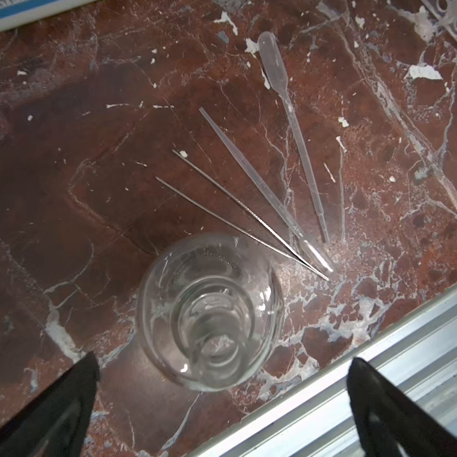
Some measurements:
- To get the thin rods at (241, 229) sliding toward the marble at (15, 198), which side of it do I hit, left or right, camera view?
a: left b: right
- b: right
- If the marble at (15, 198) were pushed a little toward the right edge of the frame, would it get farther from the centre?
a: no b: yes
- a: no
